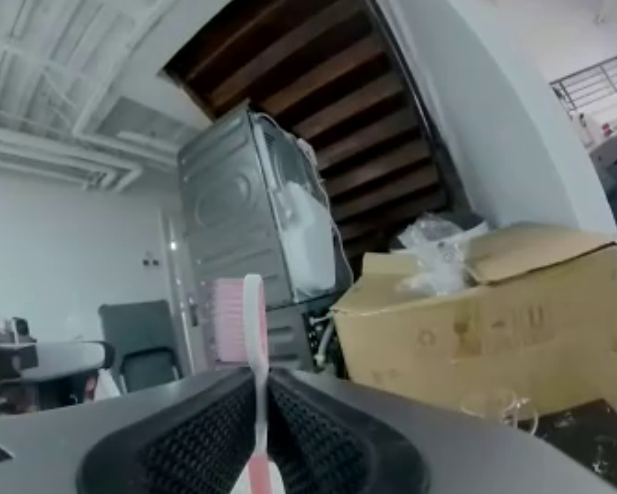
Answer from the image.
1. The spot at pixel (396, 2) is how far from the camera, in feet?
4.0 ft.
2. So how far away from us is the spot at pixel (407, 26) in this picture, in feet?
4.4 ft.
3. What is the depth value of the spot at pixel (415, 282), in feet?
1.8 ft.
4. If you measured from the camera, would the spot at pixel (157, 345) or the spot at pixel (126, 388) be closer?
The spot at pixel (126, 388).
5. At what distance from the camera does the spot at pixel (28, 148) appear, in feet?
4.5 ft.
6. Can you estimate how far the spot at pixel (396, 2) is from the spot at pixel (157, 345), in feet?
9.6 ft.
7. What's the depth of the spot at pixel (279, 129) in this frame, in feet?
3.9 ft.
